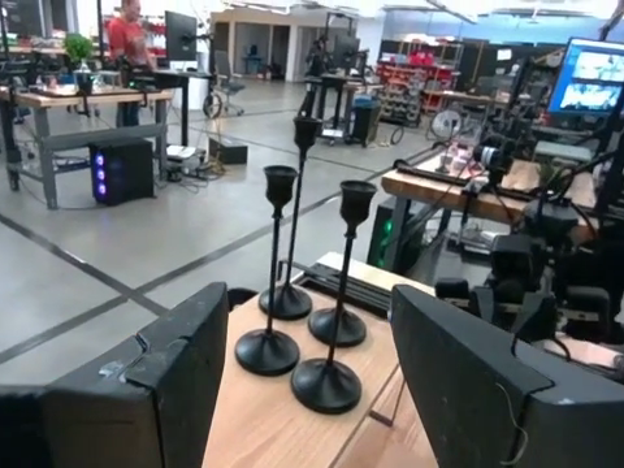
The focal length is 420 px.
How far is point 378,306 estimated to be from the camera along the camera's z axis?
0.806 m

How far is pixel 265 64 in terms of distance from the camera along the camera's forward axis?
5.910m

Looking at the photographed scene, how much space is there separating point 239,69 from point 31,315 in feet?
15.588

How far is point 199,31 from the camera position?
428.2 cm

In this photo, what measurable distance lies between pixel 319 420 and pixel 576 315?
1.114ft

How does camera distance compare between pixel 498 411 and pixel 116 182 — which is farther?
pixel 116 182

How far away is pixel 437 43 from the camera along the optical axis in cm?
546.7

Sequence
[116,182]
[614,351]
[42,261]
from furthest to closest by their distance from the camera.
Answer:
[116,182] → [42,261] → [614,351]

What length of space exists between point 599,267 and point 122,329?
2020 mm

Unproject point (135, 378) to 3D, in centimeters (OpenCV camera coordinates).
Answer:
(-2.6, 2.1, 5.9)

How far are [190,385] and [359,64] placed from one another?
20.494 feet

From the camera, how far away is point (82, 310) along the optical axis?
2071 mm

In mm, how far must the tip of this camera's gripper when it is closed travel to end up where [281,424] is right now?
300

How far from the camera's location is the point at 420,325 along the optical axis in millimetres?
91

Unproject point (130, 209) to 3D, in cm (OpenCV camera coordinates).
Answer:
(-149.9, -19.9, 335.6)

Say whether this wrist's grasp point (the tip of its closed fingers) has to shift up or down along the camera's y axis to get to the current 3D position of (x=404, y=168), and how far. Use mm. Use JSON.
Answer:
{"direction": "up", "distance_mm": 323}

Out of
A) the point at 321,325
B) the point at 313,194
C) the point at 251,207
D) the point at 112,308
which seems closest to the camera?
the point at 321,325

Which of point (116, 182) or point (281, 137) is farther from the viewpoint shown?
point (281, 137)

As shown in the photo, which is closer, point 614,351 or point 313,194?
point 614,351

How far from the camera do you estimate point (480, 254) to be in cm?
270.3

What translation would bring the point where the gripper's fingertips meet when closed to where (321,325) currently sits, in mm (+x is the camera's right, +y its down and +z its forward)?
(11, 87, 384)

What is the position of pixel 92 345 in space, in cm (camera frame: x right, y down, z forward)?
(-101.2, 51.5, 185.1)

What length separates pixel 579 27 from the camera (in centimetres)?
499.4

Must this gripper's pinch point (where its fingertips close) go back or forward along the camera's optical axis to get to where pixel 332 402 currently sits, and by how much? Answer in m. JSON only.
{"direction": "forward", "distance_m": 0.280}

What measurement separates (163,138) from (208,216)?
41.98 inches

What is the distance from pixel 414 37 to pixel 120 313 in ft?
16.818

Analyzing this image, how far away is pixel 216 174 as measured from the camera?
4.506 meters
